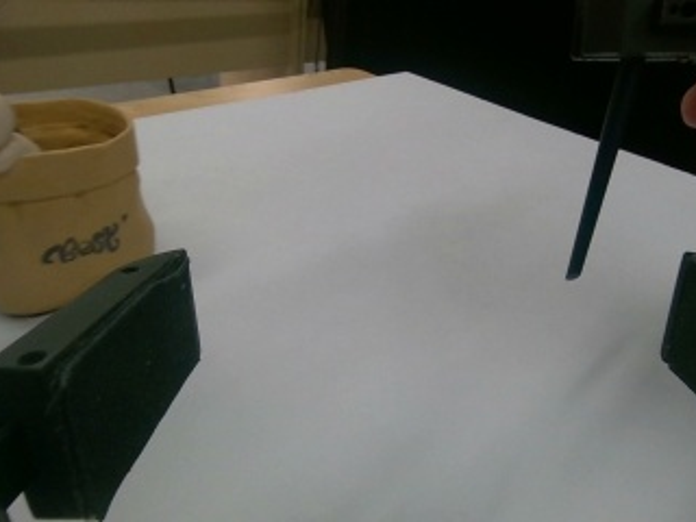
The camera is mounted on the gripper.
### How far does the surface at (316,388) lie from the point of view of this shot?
approx. 20.9 centimetres

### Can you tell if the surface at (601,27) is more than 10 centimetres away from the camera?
yes

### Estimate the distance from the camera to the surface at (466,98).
approx. 56.7 centimetres

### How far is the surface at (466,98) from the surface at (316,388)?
approx. 46.7 centimetres

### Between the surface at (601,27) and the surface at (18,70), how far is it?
approx. 160.3 centimetres

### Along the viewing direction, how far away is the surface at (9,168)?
approx. 18.9 centimetres

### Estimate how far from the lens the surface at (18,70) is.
approx. 134.2 centimetres

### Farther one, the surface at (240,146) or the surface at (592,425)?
the surface at (240,146)

